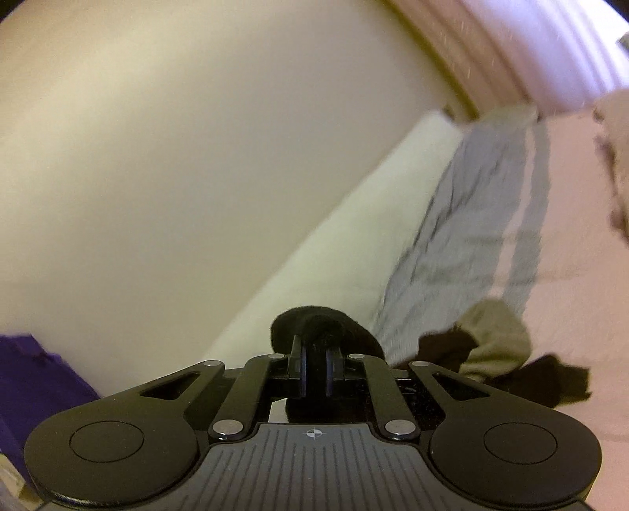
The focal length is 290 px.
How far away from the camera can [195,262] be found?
2.247ft

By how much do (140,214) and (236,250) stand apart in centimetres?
26.2

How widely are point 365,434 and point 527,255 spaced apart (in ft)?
1.825

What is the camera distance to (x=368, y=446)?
0.165 feet

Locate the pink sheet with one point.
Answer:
(582,256)

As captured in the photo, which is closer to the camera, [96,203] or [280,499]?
[280,499]

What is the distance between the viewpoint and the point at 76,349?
56.5 cm

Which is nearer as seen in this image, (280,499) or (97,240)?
(280,499)

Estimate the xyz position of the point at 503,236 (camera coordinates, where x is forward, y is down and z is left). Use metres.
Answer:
(0.505, -0.067, -0.418)

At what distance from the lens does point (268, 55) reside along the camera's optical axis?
725 mm

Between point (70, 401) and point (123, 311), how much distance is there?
28.2 centimetres

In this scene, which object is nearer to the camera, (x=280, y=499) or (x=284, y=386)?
(x=280, y=499)

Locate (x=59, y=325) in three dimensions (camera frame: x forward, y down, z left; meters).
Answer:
(0.544, 0.143, 0.615)

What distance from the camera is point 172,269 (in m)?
0.666

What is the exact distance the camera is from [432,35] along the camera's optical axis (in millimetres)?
931

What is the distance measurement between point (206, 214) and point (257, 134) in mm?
261

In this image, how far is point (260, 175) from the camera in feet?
2.423

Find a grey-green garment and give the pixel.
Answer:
[495,338]

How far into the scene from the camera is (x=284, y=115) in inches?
29.78
